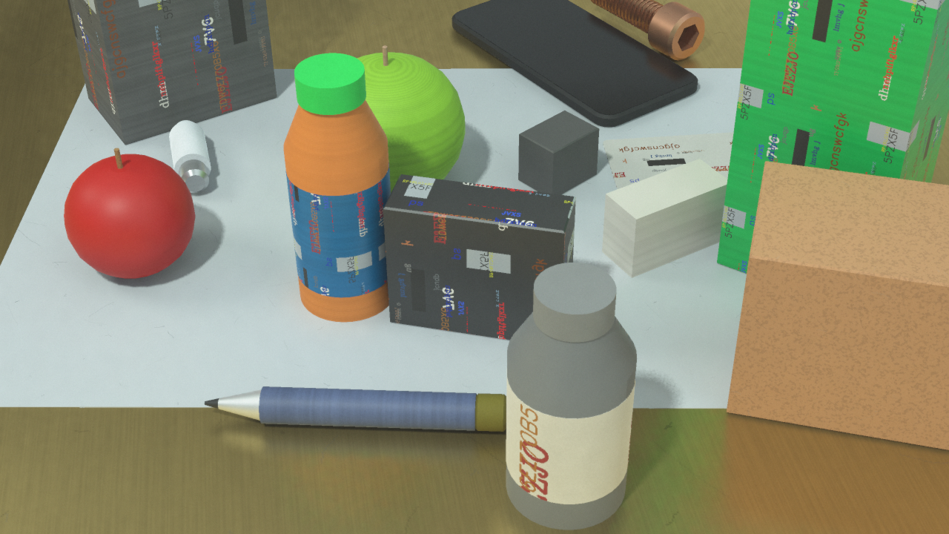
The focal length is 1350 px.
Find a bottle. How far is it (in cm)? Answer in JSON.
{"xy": [569, 401], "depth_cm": 49.2}
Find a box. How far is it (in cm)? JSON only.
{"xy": [471, 253], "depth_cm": 59.7}
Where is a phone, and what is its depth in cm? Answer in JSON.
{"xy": [577, 58], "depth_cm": 81.2}
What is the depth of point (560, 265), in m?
0.50
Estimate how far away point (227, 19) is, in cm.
74.9
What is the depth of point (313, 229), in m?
0.60
